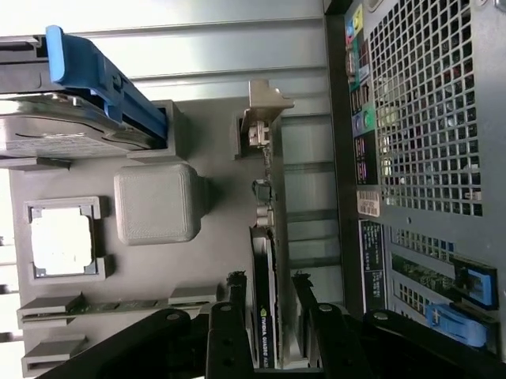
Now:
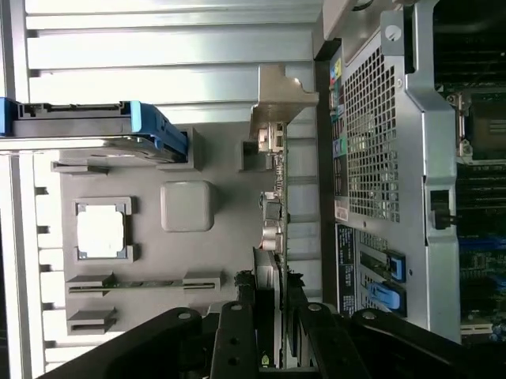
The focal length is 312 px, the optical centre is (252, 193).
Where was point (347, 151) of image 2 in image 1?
[376, 126]
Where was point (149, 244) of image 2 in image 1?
[125, 255]
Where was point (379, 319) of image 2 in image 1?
on the gripper
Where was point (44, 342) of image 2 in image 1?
out of view
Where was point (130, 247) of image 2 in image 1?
[101, 260]
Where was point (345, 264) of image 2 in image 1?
[372, 271]
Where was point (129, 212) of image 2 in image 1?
[97, 216]
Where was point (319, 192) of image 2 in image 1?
[335, 181]
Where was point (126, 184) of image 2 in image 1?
[94, 180]
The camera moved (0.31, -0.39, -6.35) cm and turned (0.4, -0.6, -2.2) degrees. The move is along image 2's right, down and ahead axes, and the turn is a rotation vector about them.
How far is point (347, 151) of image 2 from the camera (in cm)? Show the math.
Match in image 1: (376, 126)
Lens distortion: small
Without the rotation = (376, 126) rotated by (-0.4, 0.6, 2.2) degrees = (382, 133)
Shift in x = 382 − 347 = 35 px
Pixels from centre = 382 − 252 = 130 px
Depth = (focal length × move right − pixels from centre × move ahead) ÷ shift = (312 × 0.31 − 130 × (-6.35)) ÷ 35 = (96.72 − (-825.5)) ÷ 35 = 922.22 ÷ 35 = 26.3 cm
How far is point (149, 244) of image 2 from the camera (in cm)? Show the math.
Match in image 1: (125, 255)
Lens distortion: small
Without the rotation = (125, 255) rotated by (-0.4, 0.6, 2.2) degrees = (126, 252)
Shift in x = 126 − 149 = -23 px
Pixels from centre = 126 − 252 = -126 px
Depth = (focal length × move right − pixels from centre × move ahead) ÷ shift = (312 × 0.31 − (-126) × (-6.35)) ÷ (-23) = (96.72 − 800.1) ÷ (-23) = -703.38 ÷ (-23) = 30.6 cm
